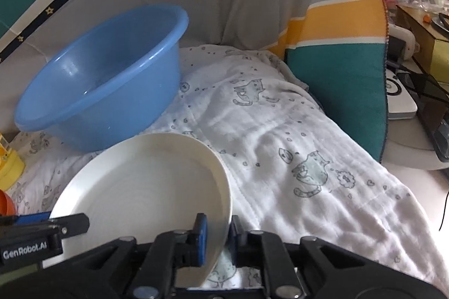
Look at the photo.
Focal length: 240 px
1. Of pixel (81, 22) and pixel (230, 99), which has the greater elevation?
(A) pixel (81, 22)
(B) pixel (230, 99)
A
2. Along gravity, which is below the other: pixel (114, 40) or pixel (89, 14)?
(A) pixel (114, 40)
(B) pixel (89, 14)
A
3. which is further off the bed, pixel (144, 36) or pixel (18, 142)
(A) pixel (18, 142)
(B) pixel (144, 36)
B
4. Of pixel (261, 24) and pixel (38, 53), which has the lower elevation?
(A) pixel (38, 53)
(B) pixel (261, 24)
B
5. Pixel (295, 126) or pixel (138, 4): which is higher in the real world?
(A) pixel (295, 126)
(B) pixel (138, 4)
B
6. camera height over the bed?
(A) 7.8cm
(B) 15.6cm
B
